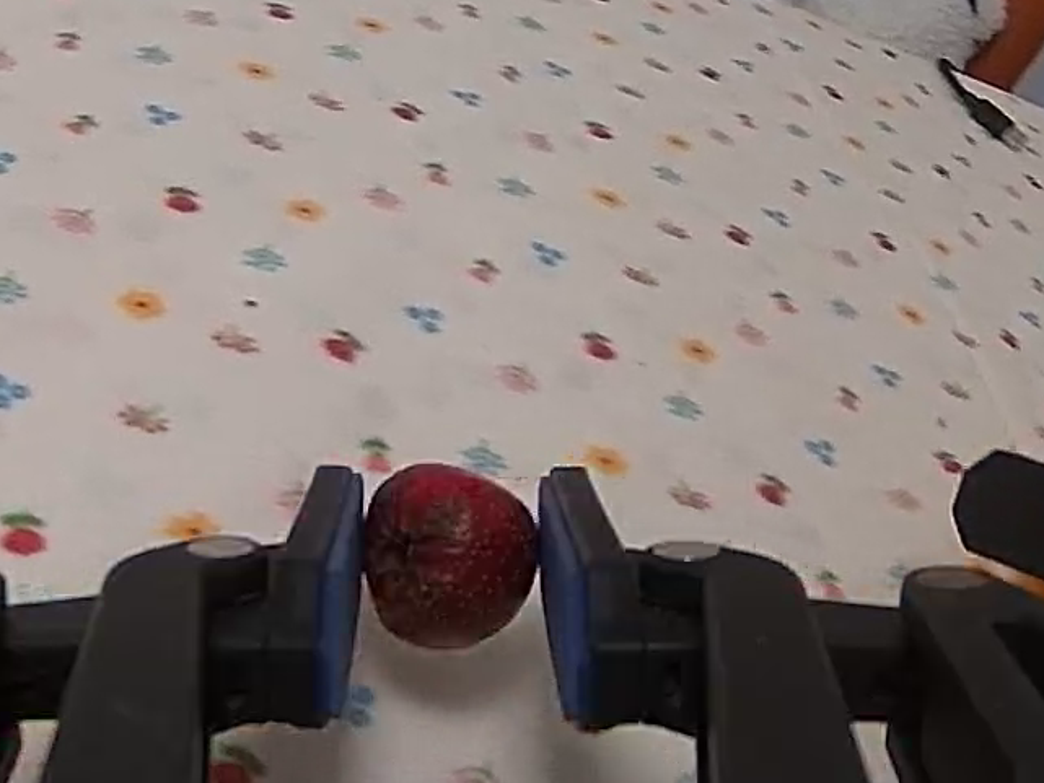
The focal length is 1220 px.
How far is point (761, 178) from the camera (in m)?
0.336
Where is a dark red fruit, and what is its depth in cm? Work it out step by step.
Location: (447, 544)
Endpoints: (450, 466), (450, 648)
Span in the image = 648 − 466 = 182 px
True span ≈ 2.3 cm
Distance = focal length × true span ÷ span in the image = 1220 × 2.3 ÷ 182 = 15.4 cm
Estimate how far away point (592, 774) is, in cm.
16.9
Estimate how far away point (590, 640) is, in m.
0.103
